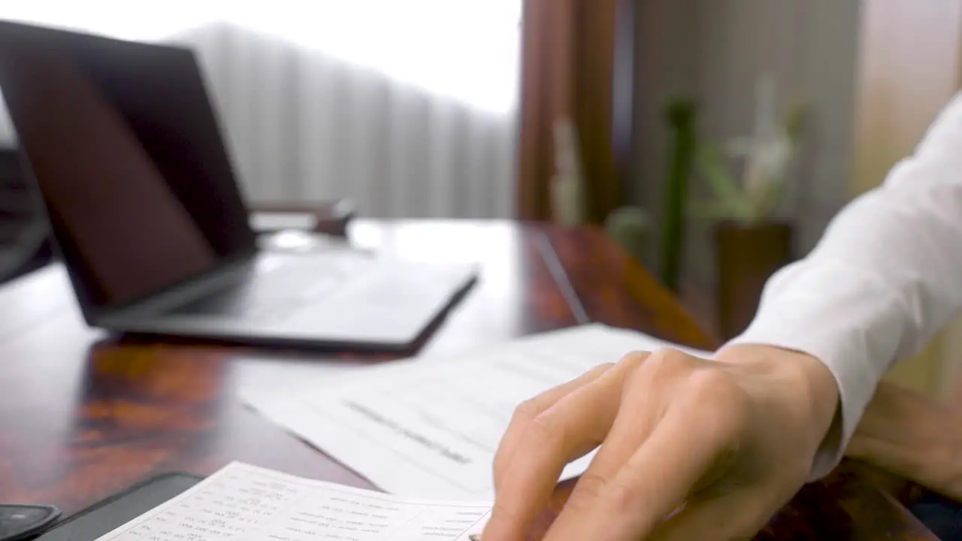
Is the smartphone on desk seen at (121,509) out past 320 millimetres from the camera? Yes.
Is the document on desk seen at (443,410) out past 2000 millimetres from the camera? No.
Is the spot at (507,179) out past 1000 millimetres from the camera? Yes.
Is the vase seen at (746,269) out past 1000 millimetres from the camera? Yes.
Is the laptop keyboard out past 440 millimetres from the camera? Yes.
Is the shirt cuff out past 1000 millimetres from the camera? No.
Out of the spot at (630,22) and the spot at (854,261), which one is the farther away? The spot at (630,22).
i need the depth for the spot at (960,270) Approximately 736 millimetres.
